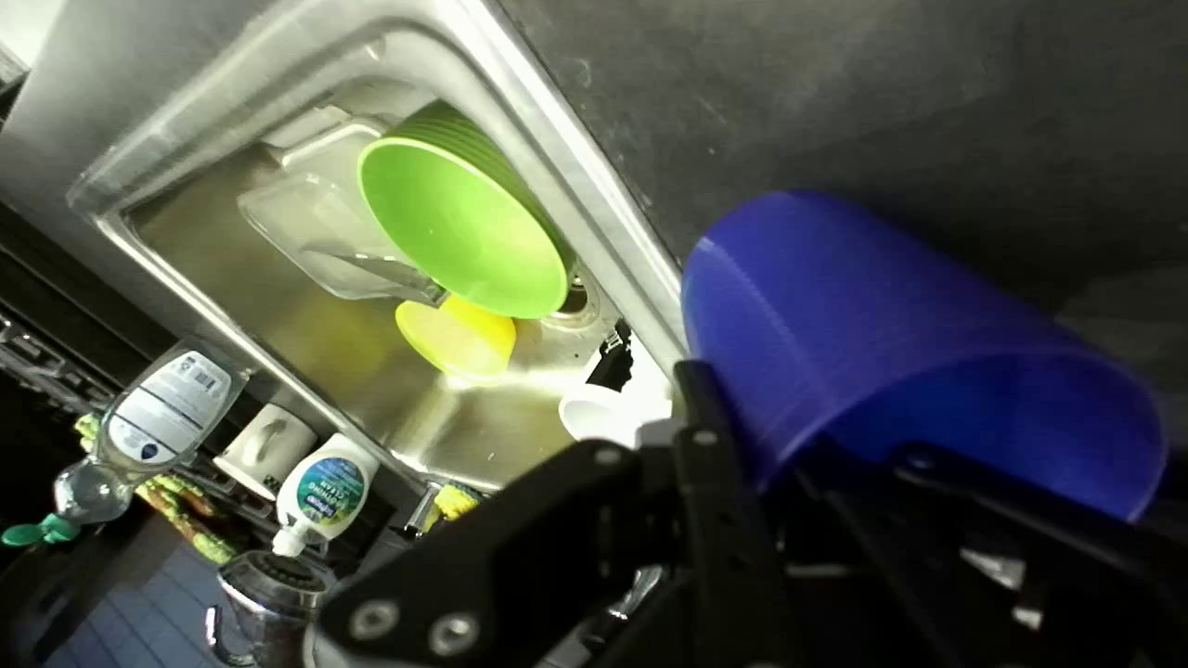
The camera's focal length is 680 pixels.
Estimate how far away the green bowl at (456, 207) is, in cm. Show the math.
True size ≈ 14.0 cm
Edge pixels: (395, 129), (537, 317)
Size in the image = sqrt((537 - 395)^2 + (317 - 129)^2) = 236 px
Depth = focal length * true size / size in the image = 680 * 14.0 / 236 = 40.3 cm
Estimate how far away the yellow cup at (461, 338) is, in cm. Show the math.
True size ≈ 11.6 cm
Edge pixels: (395, 310), (509, 359)
Size in the image = sqrt((509 - 395)^2 + (359 - 310)^2) = 124 px
Depth = focal length * true size / size in the image = 680 * 11.6 / 124 = 63.6 cm
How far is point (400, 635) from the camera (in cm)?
8.0
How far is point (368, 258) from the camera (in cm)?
53.4
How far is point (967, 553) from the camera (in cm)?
11.1
